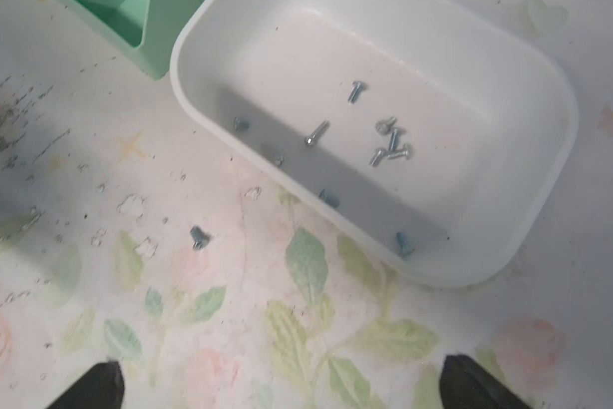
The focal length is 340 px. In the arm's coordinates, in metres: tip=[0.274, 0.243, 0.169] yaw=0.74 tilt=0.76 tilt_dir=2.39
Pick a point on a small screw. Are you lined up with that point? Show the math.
Small screw: pixel (202, 238)
Going straight down, the gripper lands at: (287, 318)
Offset right in the image: about -0.067 m
Offset up in the image: about 0.054 m
Image right, in the arm's axes = (cos(yaw), sin(yaw)) = (cos(0.74), sin(0.74)) = (0.738, 0.674)
Image up, in the arm's axes = (-sin(yaw), cos(yaw)) = (-0.674, 0.738)
Move = offset right * image right + offset up * image up = -0.067 * (0.738, 0.674) + 0.054 * (-0.674, 0.738) = (-0.086, -0.005) m
New position = tip + move = (0.274, 0.243) + (-0.086, -0.005) = (0.188, 0.238) m
Distance to move = sqrt((-0.086)^2 + (-0.005)^2) = 0.086 m
Lined up (within 0.02 m)? 0.086 >= 0.02, so no
